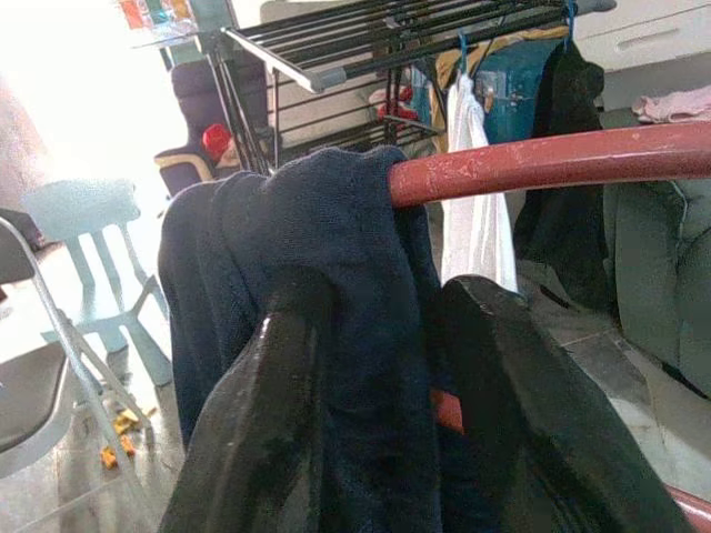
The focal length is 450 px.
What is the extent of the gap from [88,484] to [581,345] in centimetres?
128.0

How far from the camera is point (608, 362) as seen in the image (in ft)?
3.602

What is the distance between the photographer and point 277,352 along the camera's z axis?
6.9cm

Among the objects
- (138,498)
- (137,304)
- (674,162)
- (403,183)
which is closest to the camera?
(674,162)

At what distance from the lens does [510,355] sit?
2.68 inches

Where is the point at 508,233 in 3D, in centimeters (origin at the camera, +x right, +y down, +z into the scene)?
(23.4, -4.9, 70.6)

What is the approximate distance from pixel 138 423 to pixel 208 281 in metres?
1.343

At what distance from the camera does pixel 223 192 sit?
0.115 metres

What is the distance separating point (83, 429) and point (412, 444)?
1462 mm

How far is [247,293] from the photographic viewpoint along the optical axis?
0.358 feet

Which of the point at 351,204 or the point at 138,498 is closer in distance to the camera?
the point at 351,204

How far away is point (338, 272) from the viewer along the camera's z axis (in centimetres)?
9.8

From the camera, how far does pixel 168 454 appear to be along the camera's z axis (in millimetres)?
1135

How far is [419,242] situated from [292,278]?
0.098 ft

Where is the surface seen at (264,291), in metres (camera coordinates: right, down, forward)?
(-0.021, 0.006, 0.102)

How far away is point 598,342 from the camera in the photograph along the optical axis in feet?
3.792

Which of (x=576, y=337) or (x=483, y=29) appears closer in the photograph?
(x=483, y=29)

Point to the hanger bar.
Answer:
(557, 161)
